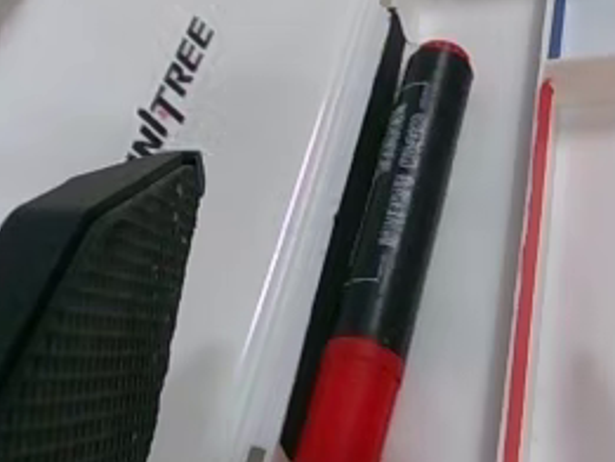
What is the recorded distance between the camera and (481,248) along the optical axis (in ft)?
0.716

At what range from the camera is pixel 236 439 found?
18.5 cm

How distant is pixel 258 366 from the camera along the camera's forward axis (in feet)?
0.635

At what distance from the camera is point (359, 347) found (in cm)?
19.4

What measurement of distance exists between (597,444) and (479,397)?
0.026 metres

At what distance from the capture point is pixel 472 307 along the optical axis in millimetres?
209

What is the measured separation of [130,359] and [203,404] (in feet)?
0.352

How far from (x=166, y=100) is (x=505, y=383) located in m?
0.098

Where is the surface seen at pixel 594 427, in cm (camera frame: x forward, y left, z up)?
(18.2, -5.7, -3.9)

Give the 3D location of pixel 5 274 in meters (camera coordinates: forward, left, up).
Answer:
(0.074, 0.022, -0.003)

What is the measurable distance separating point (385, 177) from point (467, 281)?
0.102 ft

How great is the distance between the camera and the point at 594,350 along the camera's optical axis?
19.1 centimetres

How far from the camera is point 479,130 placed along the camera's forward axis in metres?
0.240

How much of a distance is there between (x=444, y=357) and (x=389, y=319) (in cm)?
1.7

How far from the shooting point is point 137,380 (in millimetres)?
87

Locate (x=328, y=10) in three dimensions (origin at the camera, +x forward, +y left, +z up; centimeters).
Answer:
(26.1, -0.6, 6.2)

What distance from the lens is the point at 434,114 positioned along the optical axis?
23.0 centimetres
